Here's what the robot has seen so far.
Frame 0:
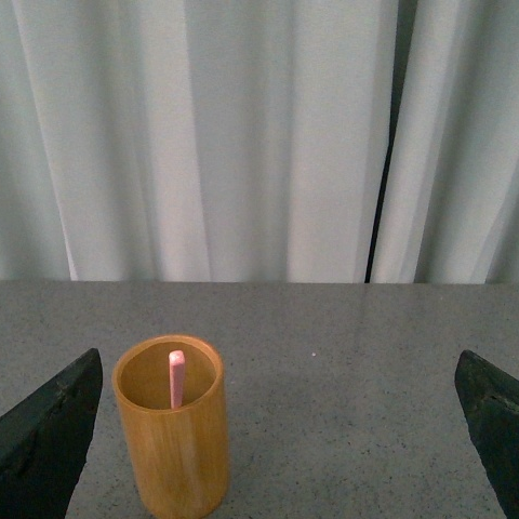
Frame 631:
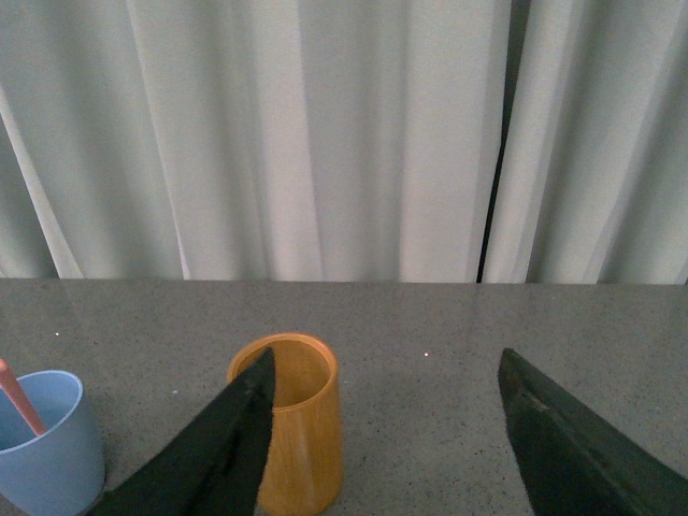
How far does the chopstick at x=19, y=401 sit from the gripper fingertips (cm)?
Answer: 27
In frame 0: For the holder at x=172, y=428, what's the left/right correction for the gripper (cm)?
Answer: left: 5
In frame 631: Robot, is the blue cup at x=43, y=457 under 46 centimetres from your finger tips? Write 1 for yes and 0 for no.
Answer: 1
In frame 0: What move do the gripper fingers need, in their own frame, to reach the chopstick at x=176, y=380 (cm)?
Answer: left: 4, down: 11, forward: 10
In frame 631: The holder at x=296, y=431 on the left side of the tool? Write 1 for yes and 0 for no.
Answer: 1
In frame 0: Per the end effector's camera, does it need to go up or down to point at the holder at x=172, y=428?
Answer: down
